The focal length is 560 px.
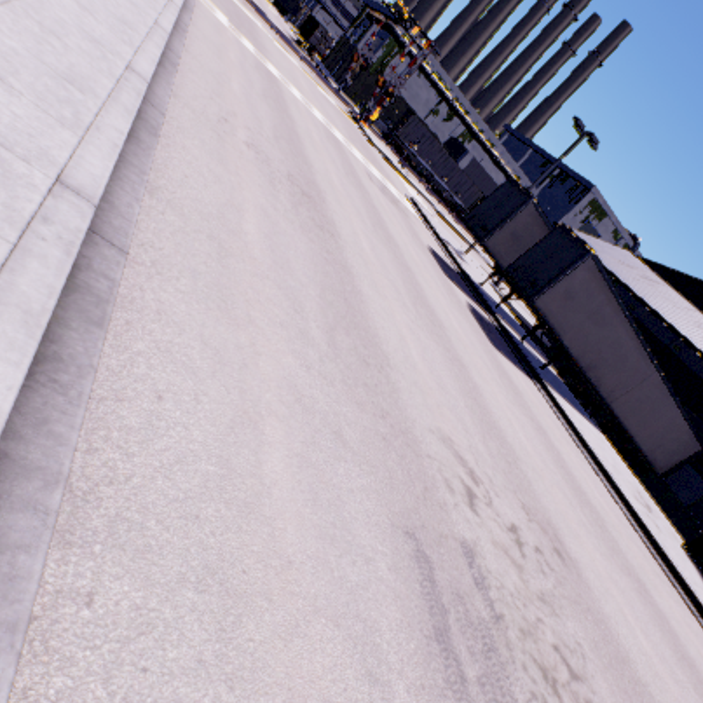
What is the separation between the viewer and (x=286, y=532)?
410 centimetres

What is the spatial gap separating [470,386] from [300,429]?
293 inches

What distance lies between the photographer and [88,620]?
2.61m

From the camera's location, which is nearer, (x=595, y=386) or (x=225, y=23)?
(x=595, y=386)

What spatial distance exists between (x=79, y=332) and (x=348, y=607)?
2728 mm

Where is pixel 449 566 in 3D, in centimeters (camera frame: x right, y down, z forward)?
(102, 224, 549)

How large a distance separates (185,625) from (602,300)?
21659 mm

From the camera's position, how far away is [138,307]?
4.99 meters

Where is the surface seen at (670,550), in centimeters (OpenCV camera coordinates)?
(938, 582, 1504)

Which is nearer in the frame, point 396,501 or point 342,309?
point 396,501

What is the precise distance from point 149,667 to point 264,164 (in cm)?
1141

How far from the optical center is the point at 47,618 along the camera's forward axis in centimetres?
250

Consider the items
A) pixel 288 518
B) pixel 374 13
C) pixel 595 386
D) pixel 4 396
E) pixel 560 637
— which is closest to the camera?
pixel 4 396

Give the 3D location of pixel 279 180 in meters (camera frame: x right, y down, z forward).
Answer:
(-1.46, -3.54, 12.70)

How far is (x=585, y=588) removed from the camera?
8.05 meters

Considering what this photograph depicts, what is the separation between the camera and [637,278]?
32.8 metres

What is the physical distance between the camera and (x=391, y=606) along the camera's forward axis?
14.1 feet

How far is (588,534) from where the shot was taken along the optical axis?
10.6 metres

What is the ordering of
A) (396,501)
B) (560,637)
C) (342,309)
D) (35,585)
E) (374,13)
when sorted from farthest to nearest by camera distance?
(374,13) → (342,309) → (560,637) → (396,501) → (35,585)

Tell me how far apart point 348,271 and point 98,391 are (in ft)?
26.0

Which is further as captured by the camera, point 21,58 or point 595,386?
point 595,386

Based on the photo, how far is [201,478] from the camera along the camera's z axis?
3.91m

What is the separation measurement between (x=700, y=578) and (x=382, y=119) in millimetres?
73403
